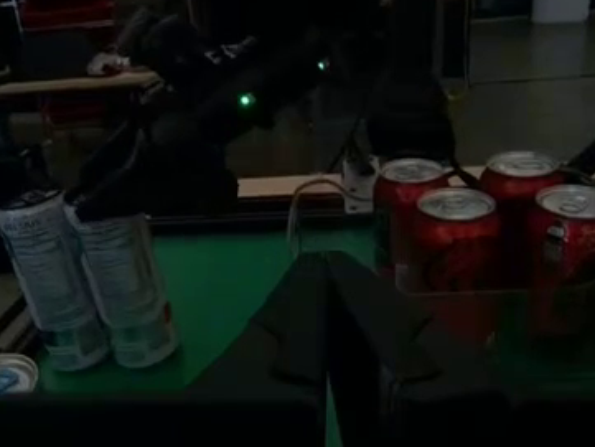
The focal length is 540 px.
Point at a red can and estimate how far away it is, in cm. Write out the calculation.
Location: (455, 268)
Edges: (414, 260), (499, 269)
Span in the image = √((499 − 414)² + (269 − 260)²) = 85 px
Physical span ≈ 5.9 cm
Depth = focal length × physical span / span in the image = 540 × 5.9 / 85 = 37.5 cm
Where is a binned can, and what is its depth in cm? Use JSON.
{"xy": [412, 177], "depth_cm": 44.6}
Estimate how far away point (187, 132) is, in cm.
33.7
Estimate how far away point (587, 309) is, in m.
0.356
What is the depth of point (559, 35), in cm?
504.5
